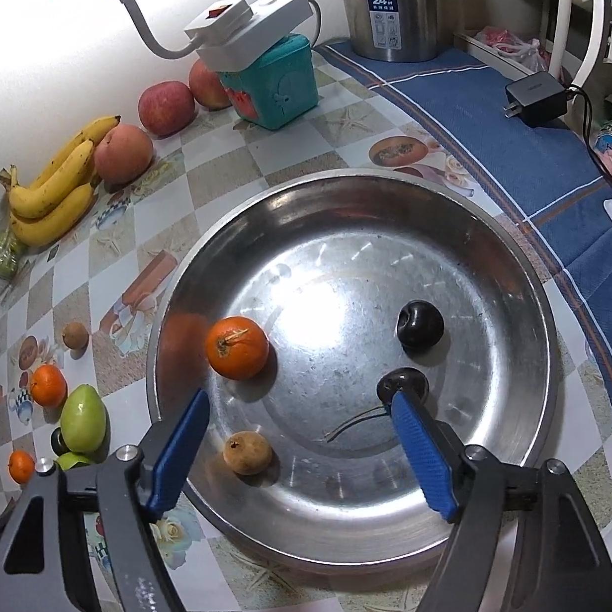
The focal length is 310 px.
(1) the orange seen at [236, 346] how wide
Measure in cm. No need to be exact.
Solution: 4
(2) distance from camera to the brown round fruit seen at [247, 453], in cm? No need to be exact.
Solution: 15
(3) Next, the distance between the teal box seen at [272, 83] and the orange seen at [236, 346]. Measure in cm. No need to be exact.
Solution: 23
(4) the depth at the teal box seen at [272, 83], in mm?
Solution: 215
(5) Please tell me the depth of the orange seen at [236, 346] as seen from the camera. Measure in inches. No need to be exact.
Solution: 6
